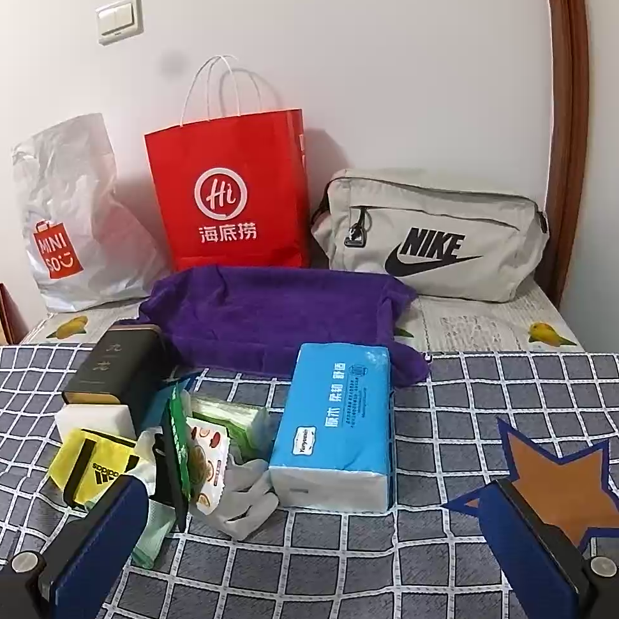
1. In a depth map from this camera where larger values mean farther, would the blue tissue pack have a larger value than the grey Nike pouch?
No.
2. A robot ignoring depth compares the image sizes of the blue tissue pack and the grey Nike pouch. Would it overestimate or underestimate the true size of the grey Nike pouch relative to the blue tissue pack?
Underestimate.
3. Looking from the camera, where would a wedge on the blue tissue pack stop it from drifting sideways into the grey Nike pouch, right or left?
Right.
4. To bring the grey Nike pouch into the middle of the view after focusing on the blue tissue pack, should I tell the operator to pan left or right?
Right.
